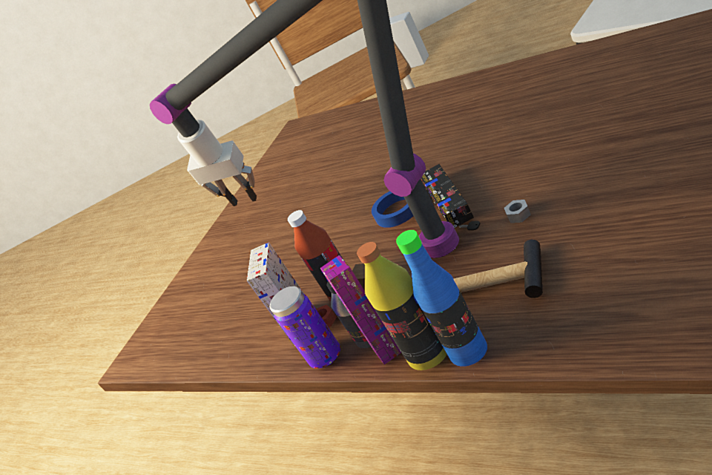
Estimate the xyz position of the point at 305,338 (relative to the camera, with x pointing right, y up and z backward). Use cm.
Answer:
(-8.1, -16.2, -113.7)

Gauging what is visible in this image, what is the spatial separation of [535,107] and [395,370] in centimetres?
72.3

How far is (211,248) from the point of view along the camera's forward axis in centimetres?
171.1

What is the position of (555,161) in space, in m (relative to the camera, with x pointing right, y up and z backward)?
(0.378, 0.144, -1.333)

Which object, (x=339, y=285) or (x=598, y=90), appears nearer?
(x=339, y=285)

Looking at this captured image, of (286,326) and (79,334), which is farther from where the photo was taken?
(79,334)

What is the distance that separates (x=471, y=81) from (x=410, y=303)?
922 mm

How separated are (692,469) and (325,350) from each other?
31.92 inches

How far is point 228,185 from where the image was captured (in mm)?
3573

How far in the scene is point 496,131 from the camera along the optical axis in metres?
1.52

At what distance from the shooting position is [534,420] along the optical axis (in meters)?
1.66

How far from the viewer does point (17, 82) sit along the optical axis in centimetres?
386.5

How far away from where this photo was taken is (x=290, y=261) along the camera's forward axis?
149.5cm

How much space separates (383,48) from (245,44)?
0.23 m

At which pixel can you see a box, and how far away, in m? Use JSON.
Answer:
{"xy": [446, 196], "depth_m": 1.344}

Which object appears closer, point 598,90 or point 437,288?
point 437,288

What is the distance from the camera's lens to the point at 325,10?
8.813ft

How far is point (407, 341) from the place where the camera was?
1.04 meters
